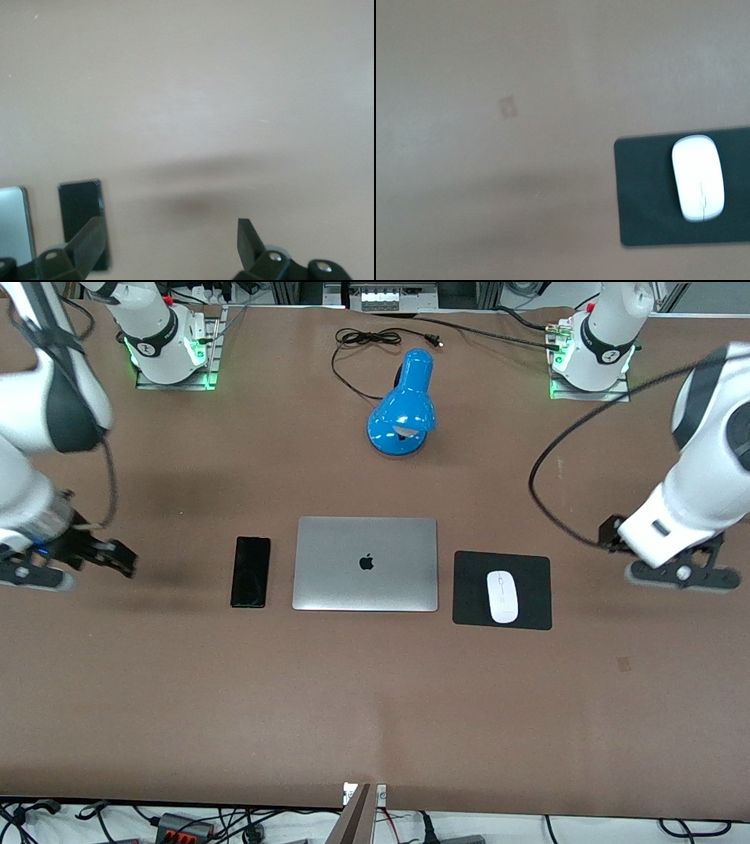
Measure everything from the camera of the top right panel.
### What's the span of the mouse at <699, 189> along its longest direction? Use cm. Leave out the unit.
11.8

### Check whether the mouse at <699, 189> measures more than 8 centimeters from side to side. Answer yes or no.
No

